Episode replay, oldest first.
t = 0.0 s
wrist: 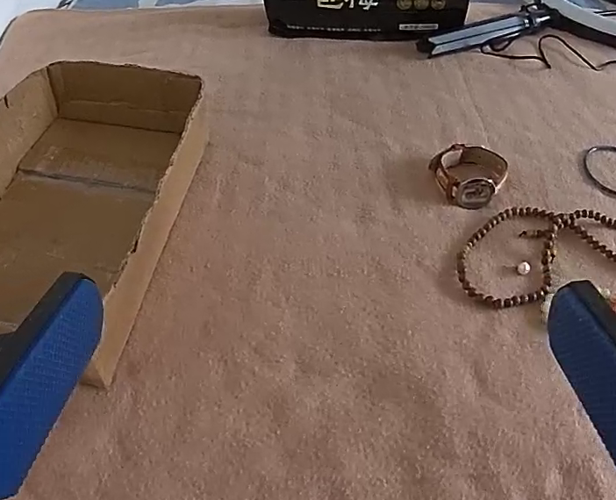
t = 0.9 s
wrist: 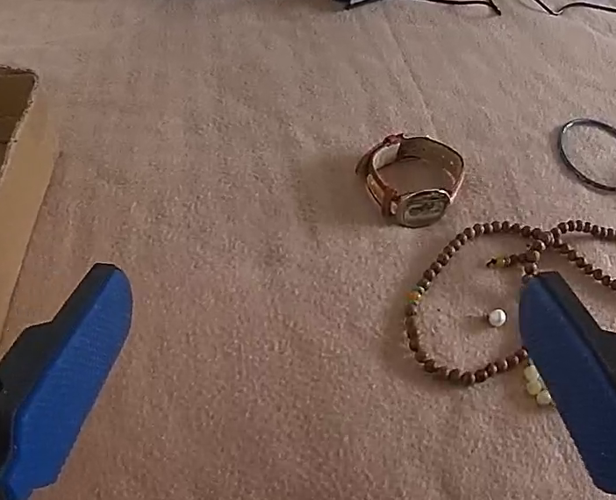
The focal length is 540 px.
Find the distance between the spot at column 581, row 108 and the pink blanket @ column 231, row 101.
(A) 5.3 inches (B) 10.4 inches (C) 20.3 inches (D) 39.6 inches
B
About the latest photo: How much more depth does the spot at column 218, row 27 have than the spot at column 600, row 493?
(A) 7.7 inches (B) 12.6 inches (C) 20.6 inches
A
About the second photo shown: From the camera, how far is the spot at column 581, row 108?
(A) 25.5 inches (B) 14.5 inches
B
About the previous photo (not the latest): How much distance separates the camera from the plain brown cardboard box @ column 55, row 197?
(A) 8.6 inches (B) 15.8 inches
B
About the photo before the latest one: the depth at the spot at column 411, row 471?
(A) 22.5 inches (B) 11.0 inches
B
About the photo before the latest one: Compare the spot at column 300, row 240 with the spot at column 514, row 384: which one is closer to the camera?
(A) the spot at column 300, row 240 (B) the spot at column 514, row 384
B
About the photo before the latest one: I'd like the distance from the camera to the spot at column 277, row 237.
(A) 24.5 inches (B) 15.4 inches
B
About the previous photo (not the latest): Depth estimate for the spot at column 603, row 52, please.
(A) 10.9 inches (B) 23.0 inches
B
